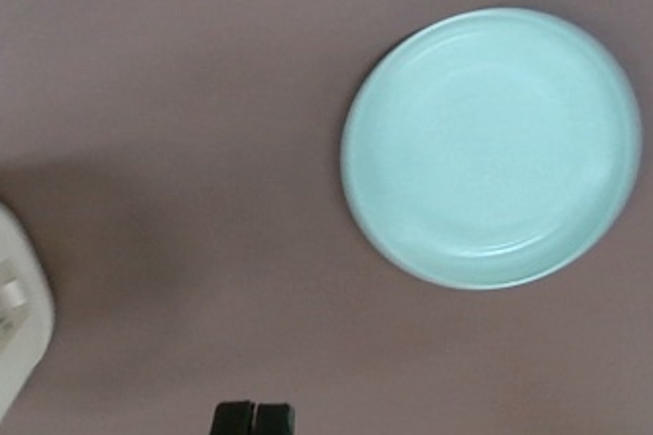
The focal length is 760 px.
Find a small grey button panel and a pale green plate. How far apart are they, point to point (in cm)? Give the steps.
Small grey button panel: at (4, 306), depth ≈ 49.5 cm
Pale green plate: at (490, 146), depth ≈ 54.0 cm
Gap in the image plane ≈ 34.5 cm
Depth gap = 54.0 − 49.5 = 4.5 cm
Straight-line distance = √(gap in the image plane² + depth gap²) = √(34.5² + 4.5²) = 34.8 cm
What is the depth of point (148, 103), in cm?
54.6
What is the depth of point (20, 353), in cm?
50.6
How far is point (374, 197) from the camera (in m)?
0.539
